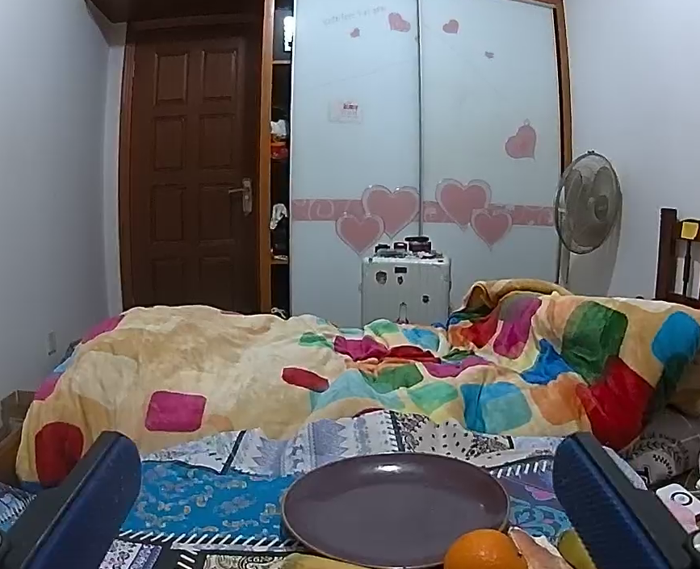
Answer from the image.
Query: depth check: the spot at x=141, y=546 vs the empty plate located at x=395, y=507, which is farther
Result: empty plate located at x=395, y=507
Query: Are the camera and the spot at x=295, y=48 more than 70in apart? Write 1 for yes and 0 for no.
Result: 1
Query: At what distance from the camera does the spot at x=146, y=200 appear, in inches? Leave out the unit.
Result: 107.9
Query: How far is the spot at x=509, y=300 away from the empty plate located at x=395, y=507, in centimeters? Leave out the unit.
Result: 87.3
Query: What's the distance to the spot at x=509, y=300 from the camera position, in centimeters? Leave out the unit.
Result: 119.4
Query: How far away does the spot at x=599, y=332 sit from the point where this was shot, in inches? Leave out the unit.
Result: 33.4
